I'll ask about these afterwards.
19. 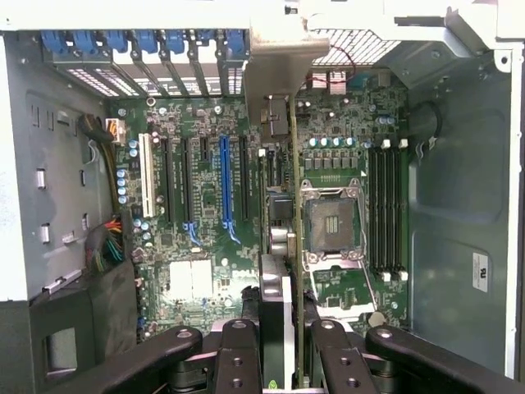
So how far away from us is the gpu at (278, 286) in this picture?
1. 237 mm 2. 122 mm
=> 2
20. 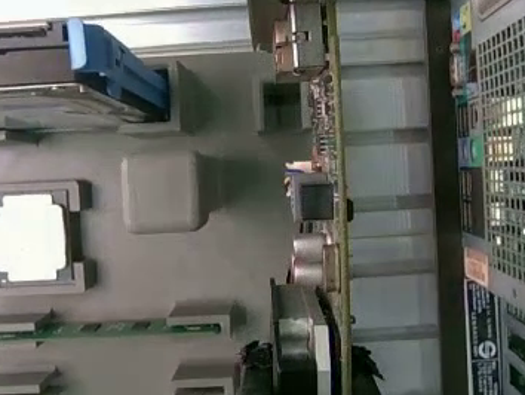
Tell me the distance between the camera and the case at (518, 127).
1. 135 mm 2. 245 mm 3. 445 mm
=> 2
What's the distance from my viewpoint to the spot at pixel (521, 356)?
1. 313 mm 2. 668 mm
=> 1
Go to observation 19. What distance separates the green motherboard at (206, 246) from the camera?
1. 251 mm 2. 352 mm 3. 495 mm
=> 2
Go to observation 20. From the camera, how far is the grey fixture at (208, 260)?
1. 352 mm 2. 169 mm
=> 1
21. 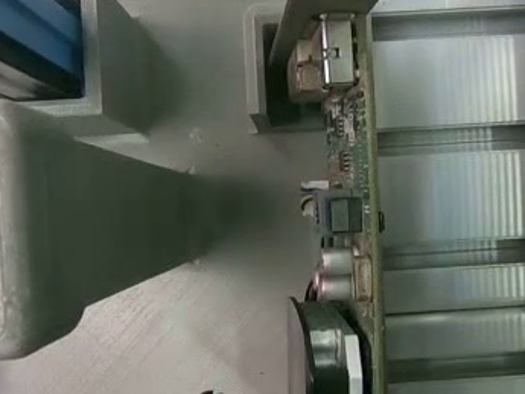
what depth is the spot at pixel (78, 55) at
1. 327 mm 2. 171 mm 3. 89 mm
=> 2
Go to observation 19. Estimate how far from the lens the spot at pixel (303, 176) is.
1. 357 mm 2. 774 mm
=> 1
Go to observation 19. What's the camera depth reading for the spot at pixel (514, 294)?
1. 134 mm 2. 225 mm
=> 2
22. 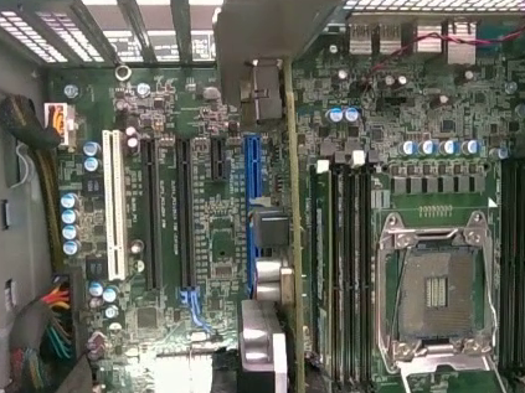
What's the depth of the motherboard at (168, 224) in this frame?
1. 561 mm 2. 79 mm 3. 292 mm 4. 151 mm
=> 3
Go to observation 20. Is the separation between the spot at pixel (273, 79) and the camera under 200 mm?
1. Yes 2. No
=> 2
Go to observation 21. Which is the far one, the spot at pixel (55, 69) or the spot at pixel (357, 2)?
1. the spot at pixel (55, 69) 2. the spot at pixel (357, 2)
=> 1
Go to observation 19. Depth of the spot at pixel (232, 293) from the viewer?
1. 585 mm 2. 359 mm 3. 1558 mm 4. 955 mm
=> 2
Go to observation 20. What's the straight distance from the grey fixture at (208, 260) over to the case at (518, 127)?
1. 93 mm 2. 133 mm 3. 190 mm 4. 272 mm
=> 3
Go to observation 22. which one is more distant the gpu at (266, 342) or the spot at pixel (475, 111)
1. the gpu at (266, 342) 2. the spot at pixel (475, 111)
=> 2
